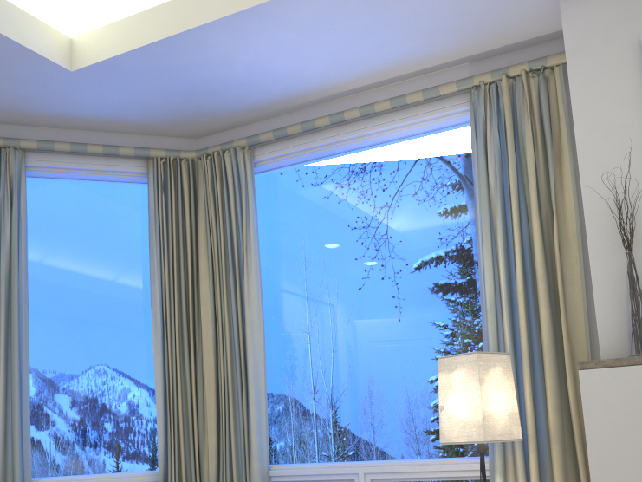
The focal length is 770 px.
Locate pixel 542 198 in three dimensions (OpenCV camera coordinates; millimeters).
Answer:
(881, -164, 3100)

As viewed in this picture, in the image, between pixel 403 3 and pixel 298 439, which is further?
pixel 298 439

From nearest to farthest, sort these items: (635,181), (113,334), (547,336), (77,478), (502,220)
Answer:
(635,181) → (547,336) → (502,220) → (77,478) → (113,334)

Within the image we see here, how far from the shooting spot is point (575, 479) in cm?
282

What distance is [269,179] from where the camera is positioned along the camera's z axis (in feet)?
12.7

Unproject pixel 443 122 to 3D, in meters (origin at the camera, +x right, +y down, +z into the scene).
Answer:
(0.54, -0.52, 3.47)

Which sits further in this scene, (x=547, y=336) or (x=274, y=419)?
(x=274, y=419)

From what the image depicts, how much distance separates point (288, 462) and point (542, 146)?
70.5 inches

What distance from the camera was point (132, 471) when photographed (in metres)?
3.56

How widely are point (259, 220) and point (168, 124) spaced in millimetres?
649

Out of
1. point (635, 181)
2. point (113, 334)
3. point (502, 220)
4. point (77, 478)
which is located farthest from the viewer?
point (113, 334)

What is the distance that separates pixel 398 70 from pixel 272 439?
5.83ft

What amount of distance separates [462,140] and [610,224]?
0.97 meters

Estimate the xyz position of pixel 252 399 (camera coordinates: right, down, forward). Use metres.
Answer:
(-0.32, 0.73, 3.50)

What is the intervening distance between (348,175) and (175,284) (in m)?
0.99

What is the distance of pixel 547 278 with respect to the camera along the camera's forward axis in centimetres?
299

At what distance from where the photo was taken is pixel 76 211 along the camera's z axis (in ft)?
12.5

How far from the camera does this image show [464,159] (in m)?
3.43

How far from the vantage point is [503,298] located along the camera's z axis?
3046 millimetres

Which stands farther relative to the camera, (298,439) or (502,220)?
(298,439)

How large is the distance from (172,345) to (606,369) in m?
2.04

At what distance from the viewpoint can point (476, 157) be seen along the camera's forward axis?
327cm

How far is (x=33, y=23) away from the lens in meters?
3.12
